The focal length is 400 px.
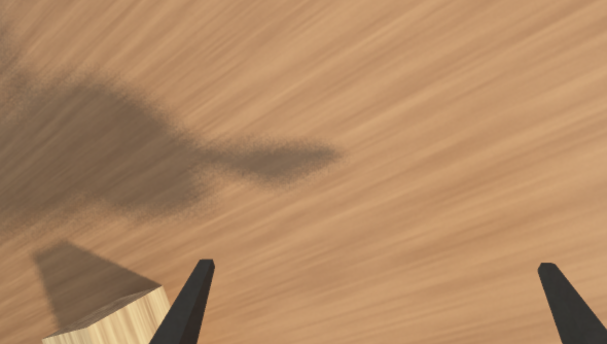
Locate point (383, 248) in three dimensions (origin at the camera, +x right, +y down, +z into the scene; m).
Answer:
(0.043, 0.041, 0.211)

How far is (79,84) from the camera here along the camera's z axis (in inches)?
11.84

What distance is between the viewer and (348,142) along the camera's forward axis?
20.9cm

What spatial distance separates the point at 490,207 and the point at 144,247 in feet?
0.771

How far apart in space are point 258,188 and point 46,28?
0.696ft

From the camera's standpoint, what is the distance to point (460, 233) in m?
0.190

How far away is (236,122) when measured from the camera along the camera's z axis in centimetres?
24.1

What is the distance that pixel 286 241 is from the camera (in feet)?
0.785

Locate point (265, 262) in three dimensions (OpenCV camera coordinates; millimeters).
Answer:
(-22, 55, 249)

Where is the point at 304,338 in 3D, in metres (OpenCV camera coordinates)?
(0.001, 0.100, 0.246)

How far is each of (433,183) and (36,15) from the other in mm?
315

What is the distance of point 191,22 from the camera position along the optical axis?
9.59 inches

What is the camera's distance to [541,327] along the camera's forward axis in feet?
0.592

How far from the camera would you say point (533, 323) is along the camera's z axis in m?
0.182

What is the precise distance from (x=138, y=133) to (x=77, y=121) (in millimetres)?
62

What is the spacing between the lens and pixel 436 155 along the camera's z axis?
18.9cm
